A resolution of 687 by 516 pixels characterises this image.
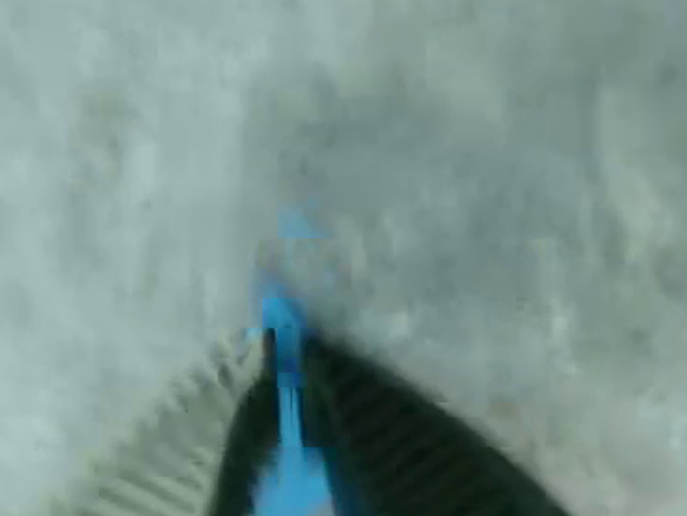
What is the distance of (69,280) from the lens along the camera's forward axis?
114 millimetres

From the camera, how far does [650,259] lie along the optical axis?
0.391 feet

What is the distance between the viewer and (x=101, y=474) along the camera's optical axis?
9.4 cm

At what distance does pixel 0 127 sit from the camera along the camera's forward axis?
0.106 m

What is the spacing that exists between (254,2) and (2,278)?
5.0 centimetres

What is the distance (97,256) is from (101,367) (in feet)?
0.056

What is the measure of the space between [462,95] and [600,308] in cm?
3.8

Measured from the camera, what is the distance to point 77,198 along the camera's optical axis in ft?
0.360

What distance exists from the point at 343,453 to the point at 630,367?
51 millimetres

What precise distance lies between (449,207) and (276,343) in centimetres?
3.1

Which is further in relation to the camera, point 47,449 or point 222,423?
point 47,449

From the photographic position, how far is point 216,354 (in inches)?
4.72

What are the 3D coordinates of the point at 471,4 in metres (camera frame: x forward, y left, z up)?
(0.103, -0.016, 0.031)

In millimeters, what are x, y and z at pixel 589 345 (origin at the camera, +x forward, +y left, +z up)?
(124, -36, -13)

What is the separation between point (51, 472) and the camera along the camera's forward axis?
0.126 m

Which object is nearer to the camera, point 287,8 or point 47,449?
point 287,8

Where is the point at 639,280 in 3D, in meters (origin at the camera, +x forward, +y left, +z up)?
(0.120, -0.043, -0.003)

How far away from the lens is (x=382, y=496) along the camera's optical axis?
92mm

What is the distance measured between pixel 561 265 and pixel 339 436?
0.041 m

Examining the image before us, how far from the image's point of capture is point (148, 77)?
10.4cm

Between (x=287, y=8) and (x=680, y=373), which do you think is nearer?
(x=287, y=8)
